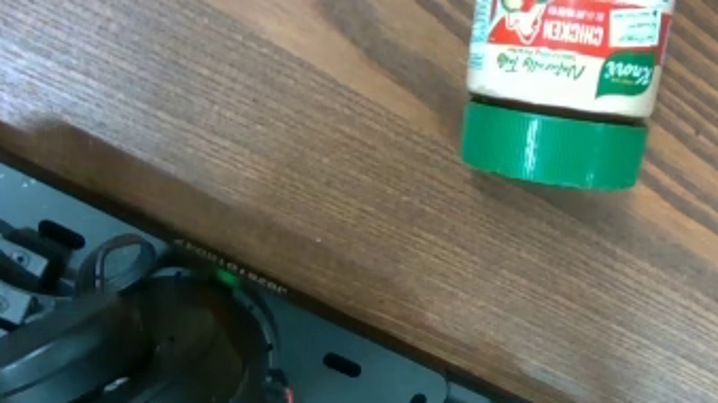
<question>Figure out whether point (530, 26) or point (124, 34) is nearer the camera.</question>
<answer>point (530, 26)</answer>
<question>Figure out whether point (506, 90) or point (389, 58) is nearer the camera.</question>
<answer>point (506, 90)</answer>
<question>What's the z-distance of point (714, 100) from the camera? No need to be exact.</question>
<answer>~278 millimeters</answer>
